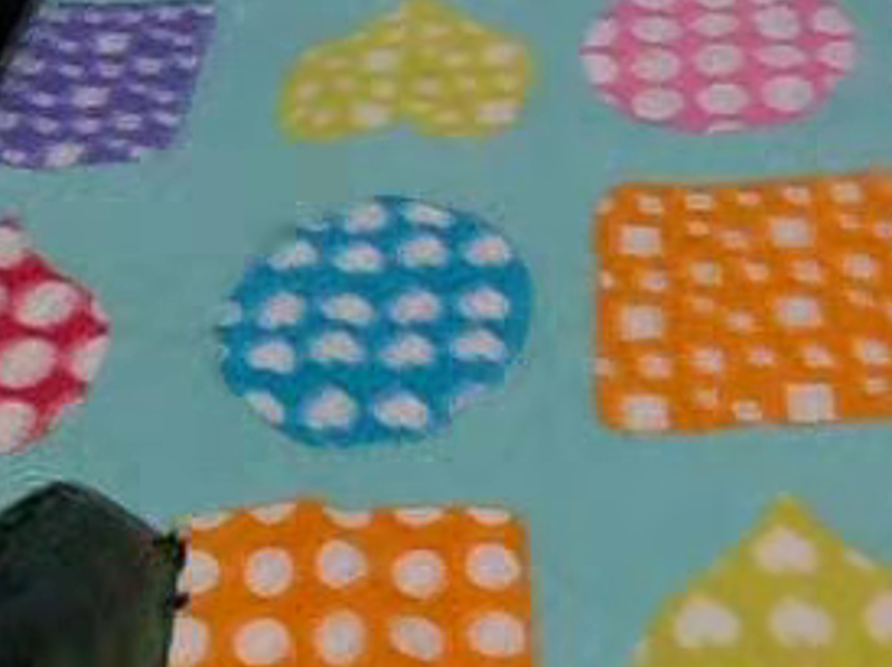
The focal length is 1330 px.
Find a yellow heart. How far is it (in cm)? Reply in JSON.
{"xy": [421, 66], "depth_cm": 65.8}
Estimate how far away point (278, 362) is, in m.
0.539
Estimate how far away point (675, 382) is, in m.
0.513
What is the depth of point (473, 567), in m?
0.467
